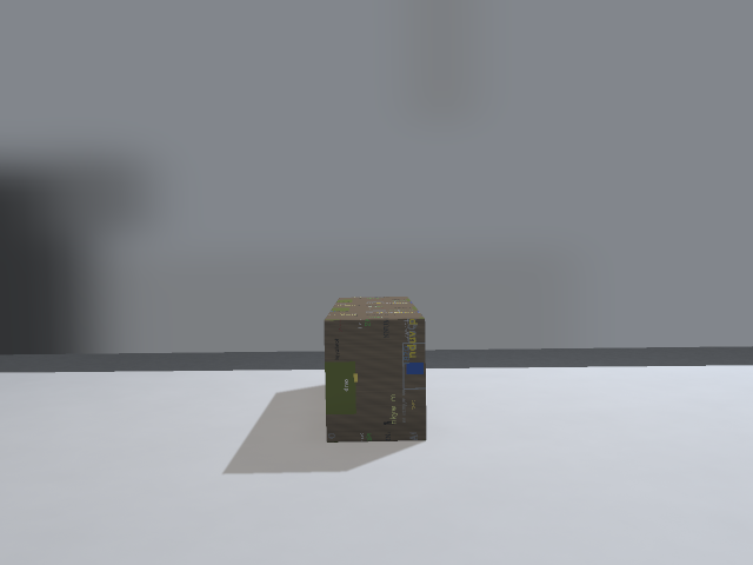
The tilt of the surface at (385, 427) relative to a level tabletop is 90 deg.
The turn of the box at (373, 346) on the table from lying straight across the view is 90 deg.
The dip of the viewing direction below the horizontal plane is 3 deg.
